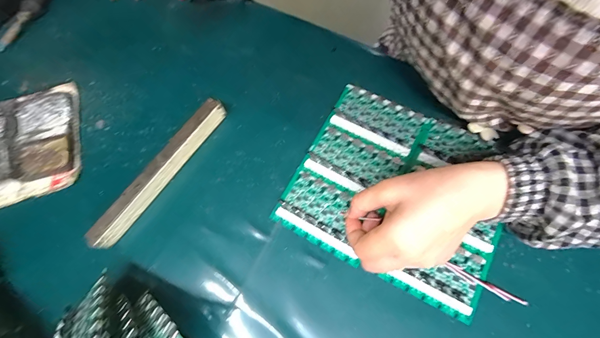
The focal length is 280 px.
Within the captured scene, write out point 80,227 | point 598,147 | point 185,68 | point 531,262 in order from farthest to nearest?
point 185,68, point 80,227, point 531,262, point 598,147

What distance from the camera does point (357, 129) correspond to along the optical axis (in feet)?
1.096

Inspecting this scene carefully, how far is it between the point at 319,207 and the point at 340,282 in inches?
3.11

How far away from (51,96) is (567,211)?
0.553 metres

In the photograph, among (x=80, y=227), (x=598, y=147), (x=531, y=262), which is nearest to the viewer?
(x=598, y=147)

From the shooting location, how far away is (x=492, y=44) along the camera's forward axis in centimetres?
21.2

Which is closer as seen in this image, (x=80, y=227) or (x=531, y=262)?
(x=531, y=262)

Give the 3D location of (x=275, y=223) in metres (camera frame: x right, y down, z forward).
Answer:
(-0.026, 0.060, 0.311)

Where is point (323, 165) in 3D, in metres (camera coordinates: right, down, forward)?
(0.027, -0.004, 0.325)

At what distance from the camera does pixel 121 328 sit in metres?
0.252

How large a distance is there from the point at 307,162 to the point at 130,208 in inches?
7.79

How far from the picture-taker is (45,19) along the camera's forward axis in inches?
16.48

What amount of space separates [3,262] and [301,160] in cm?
34.9

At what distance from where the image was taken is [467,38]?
0.749 ft

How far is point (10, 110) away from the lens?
0.356 m

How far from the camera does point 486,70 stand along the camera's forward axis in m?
0.226

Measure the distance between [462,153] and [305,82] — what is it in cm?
20.6

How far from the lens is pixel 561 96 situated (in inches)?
8.13

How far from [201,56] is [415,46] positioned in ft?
0.901

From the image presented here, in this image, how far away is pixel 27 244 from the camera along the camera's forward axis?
321mm

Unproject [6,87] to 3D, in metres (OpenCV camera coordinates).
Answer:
(-0.399, -0.110, 0.386)

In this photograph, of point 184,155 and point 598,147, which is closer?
point 598,147

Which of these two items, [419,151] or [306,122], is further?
[306,122]
